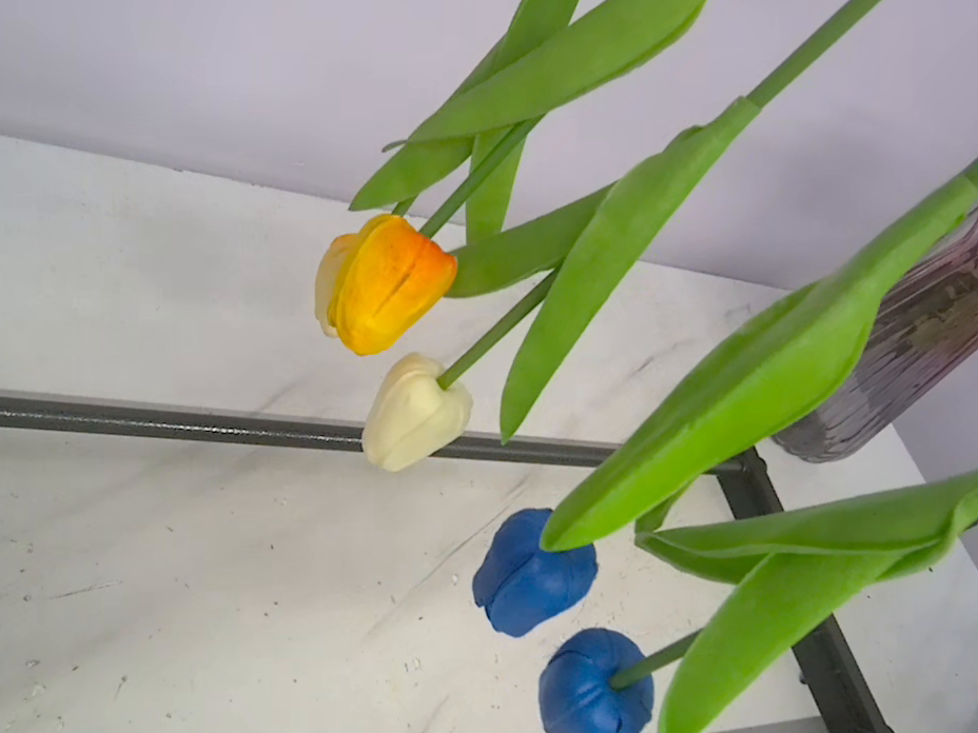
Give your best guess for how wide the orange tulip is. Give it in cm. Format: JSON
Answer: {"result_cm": 3.8}
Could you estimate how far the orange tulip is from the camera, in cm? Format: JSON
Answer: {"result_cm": 21.7}
